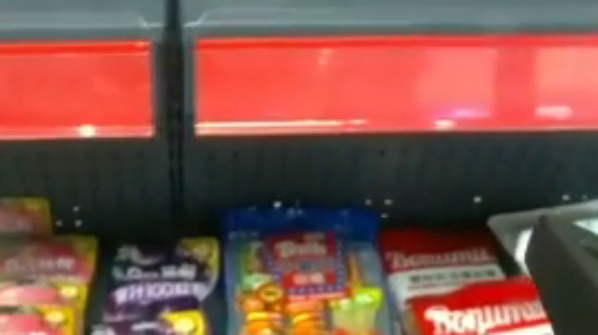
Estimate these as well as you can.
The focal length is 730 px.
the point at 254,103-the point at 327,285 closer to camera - the point at 254,103
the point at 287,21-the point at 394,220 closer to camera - the point at 287,21
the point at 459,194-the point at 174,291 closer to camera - the point at 174,291
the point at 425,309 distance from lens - 682 mm
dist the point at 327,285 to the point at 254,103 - 404 mm
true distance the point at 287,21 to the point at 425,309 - 431 mm
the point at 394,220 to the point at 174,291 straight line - 265 mm
